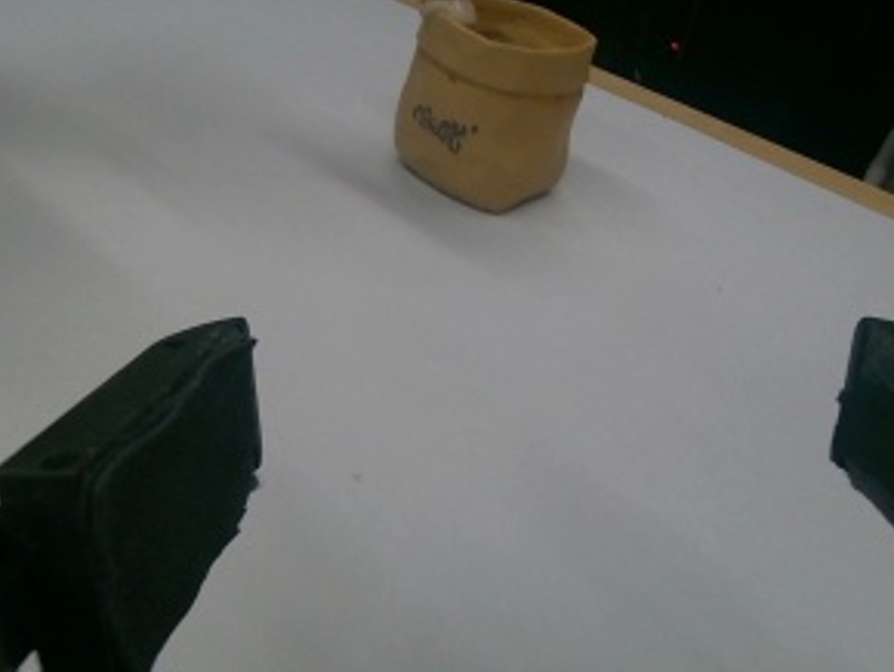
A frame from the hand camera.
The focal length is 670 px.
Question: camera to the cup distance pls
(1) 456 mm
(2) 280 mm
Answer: 2

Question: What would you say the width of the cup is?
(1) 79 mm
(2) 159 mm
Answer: 1

